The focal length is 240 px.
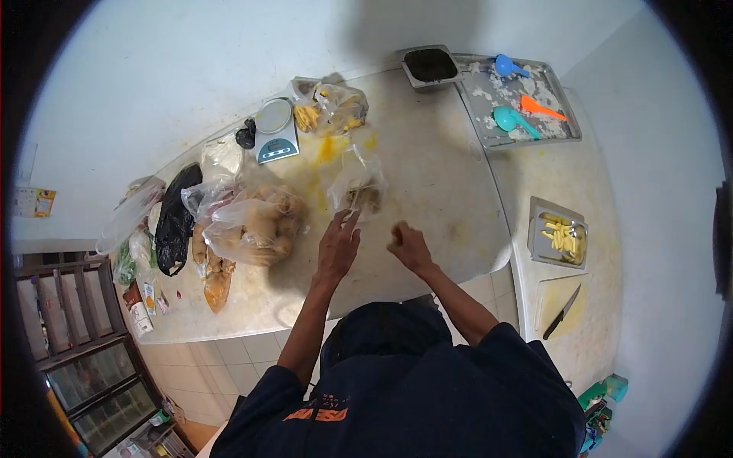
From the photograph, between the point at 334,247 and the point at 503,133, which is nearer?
the point at 334,247

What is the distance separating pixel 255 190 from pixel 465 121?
0.702 metres

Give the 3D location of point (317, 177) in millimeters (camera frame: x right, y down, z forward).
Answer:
(-167, -190, 697)

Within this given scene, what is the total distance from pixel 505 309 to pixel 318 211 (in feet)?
4.763

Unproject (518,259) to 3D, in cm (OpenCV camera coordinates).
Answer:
(49.1, 7.0, 67.4)

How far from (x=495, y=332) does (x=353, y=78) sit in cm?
83.3

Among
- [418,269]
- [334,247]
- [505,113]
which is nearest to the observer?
[334,247]

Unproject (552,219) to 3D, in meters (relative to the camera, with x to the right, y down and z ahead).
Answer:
(0.662, -0.072, 0.674)

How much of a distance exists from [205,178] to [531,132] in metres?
1.160

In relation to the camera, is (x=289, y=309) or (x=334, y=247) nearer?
(x=334, y=247)

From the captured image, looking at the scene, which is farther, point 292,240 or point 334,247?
point 292,240

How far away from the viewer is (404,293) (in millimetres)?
652

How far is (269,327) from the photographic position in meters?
0.684

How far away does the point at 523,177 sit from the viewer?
0.679 metres

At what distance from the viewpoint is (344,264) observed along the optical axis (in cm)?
46.3

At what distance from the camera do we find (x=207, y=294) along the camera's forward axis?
655 mm

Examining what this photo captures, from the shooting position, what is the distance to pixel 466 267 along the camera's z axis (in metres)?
0.675

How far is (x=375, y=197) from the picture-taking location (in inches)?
24.71

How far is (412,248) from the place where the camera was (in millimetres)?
548

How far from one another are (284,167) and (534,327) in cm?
103.7

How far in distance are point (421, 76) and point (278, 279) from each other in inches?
31.77

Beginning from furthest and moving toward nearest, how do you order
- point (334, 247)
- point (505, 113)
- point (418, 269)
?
1. point (505, 113)
2. point (418, 269)
3. point (334, 247)

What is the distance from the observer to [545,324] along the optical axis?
663 millimetres
